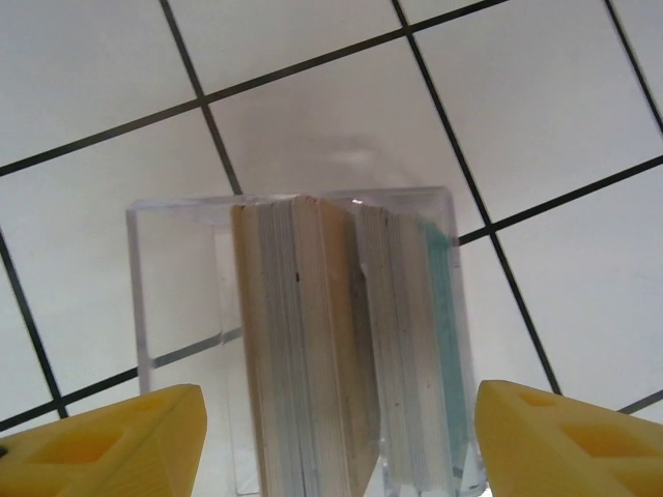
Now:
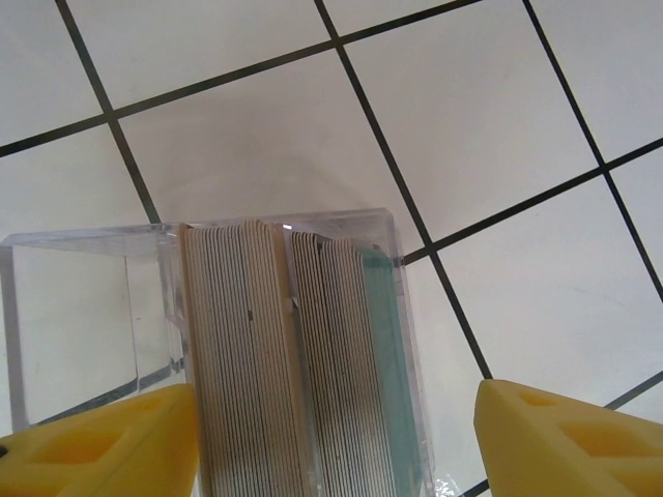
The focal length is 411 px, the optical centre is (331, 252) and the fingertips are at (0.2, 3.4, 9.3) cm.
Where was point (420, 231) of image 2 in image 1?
[480, 211]
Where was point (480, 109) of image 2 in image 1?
[546, 93]
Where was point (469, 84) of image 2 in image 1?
[536, 69]
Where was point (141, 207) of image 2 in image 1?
[227, 181]
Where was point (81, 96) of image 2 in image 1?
[177, 83]
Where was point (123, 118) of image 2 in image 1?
[213, 103]
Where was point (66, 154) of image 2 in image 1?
[167, 134]
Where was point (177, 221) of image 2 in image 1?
[256, 194]
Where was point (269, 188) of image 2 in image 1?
[340, 166]
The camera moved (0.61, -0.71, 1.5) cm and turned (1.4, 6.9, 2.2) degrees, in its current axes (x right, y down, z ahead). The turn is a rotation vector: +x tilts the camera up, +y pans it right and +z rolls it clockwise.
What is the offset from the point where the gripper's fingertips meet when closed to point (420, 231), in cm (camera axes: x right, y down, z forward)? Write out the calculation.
In image 1: (480, 211)
Lens distortion: small
Without the rotation = (480, 211) rotated by (-1.4, -6.9, -2.2) degrees = (424, 218)
Disparity in y = 218 - 231 = -13 px
Pixels from centre = 218 - 252 = -34 px
Depth = (focal length × move down - pixels from centre × move ahead) / disparity = (411 × (-0.71) - (-34) × 1.5) / (-13) = (-291.81 - (-51)) / (-13) = -240.81 / (-13) = 18.5 cm
Right of the camera = (x - centre x) × depth / focal length = (420 - 331) × 18.5 / 411 = 4.0 cm
Down from the camera = (y - centre y) × depth / focal length = (231 - 252) × 18.5 / 411 = -0.9 cm
From the fingertips = (right, down, depth) - fingertips = (4.0, -0.9, 18.5) - (0.2, 3.4, 9.3) = (3.8, -4.3, 9.2) cm
If I closed now, would that point be between the fingertips? no
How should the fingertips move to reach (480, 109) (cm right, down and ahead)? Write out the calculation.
In image 1: (546, 93)
Lens distortion: small
Without the rotation = (546, 93) rotated by (-1.4, -6.9, -2.2) degrees = (479, 106)
Disparity in y = 106 - 109 = -3 px, too small to triangulate
Depth by eye ≈ 19.0 cm
Right of the camera = (x - centre x) × depth / focal length = (480 - 331) × 19.0 / 411 = 6.9 cm
Down from the camera = (y - centre y) × depth / focal length = (109 - 252) × 19.0 / 411 = -6.6 cm
From the fingertips = (right, down, depth) - fingertips = (6.9, -6.6, 19.0) - (0.2, 3.4, 9.3) = (6.7, -10.0, 9.7) cm
If I closed now, would that point be between the fingertips? no
